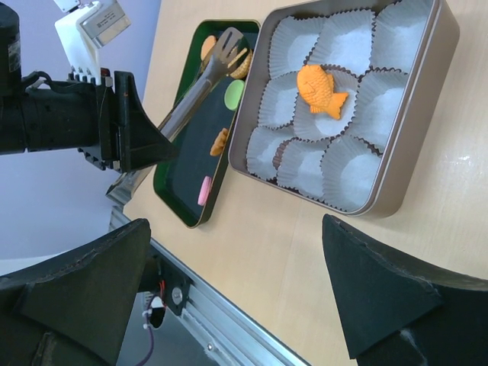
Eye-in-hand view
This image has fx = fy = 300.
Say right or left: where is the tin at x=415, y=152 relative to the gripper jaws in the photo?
right
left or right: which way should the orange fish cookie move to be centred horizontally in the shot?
left
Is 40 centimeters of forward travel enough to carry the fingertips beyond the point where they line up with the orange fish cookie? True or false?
true
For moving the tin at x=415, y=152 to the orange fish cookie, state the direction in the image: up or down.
up
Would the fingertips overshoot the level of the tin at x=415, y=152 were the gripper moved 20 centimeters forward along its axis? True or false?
true
